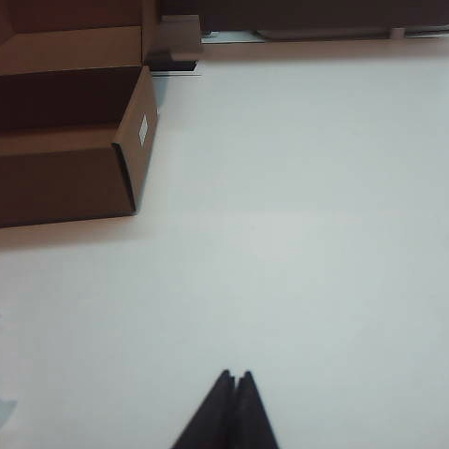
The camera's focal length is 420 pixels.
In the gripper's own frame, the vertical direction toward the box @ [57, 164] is down.
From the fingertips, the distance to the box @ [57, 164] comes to 10.5 inches.
